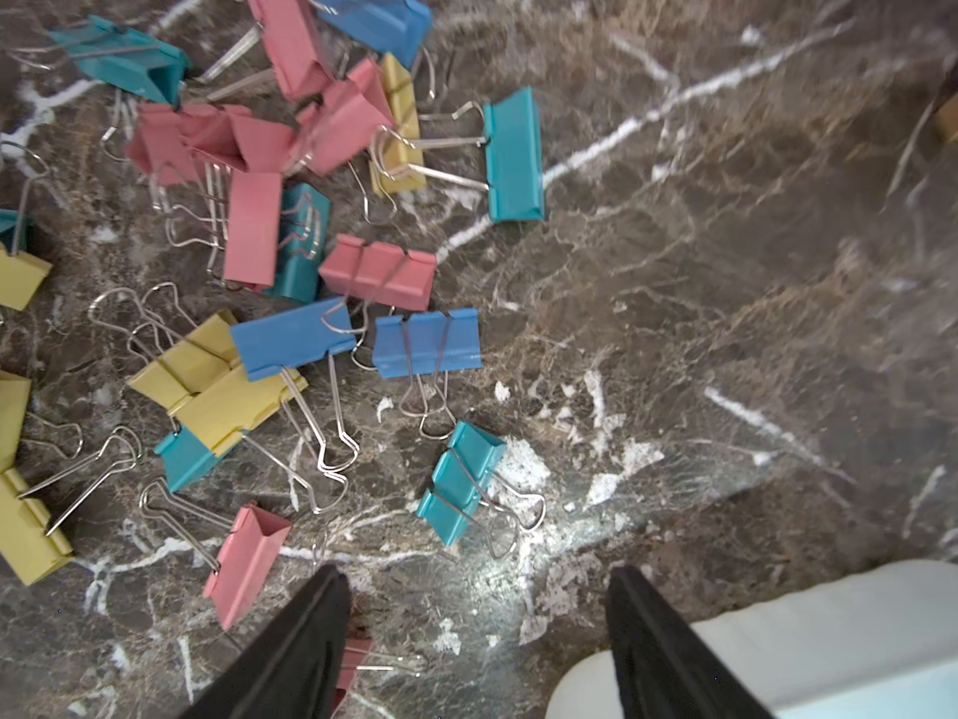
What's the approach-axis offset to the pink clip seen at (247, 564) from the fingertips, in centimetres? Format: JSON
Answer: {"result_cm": 7.2}
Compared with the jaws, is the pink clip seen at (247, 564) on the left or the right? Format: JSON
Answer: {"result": "left"}
